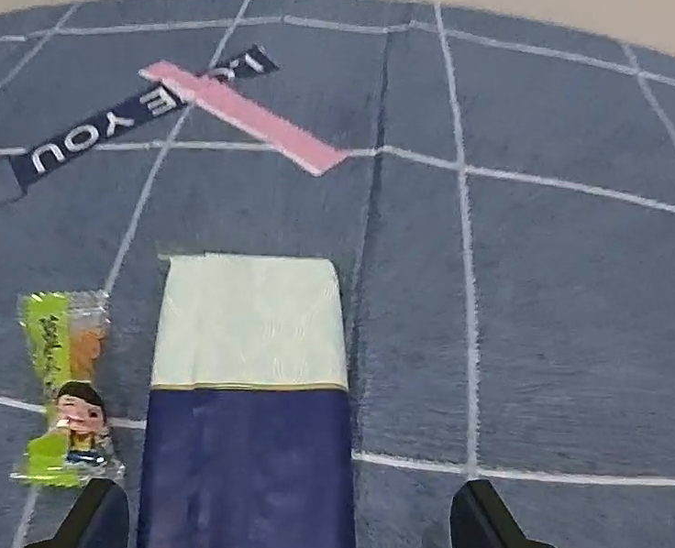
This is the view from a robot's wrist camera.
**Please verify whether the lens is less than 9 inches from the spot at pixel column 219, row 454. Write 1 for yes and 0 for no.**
1

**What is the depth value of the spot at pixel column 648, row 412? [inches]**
6.3 inches

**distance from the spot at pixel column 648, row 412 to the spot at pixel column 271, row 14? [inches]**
11.3 inches

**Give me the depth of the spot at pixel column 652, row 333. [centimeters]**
17.9 centimeters

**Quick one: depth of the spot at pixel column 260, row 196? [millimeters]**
213 millimeters

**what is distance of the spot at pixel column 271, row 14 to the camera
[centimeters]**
31.5 centimeters

